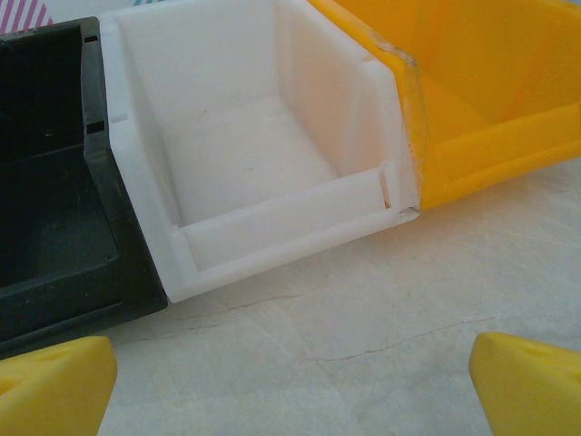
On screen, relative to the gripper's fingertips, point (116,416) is lower.
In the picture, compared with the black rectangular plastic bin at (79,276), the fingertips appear lower.
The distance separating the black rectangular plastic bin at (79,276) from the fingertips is 0.094m.
